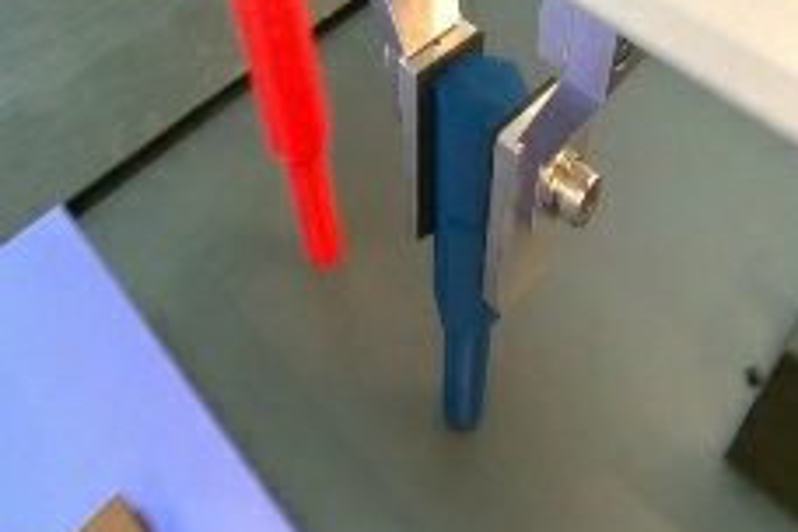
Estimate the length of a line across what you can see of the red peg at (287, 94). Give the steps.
True span ≈ 2.3 cm
Edges: (257, 100), (323, 88)
Span in the image = √((323 − 257)² + (100 − 88)²) = 67 px
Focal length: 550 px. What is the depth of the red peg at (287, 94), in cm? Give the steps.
Depth = focal length × true span ÷ span in the image = 550 × 2.3 ÷ 67 = 18.9 cm
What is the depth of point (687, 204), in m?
0.246
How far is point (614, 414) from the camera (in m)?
0.199
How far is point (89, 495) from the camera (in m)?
0.134
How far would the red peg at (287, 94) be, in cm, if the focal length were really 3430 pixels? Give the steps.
Depth = focal length × true span ÷ span in the image = 3430 × 2.3 ÷ 67 = 117.7 cm
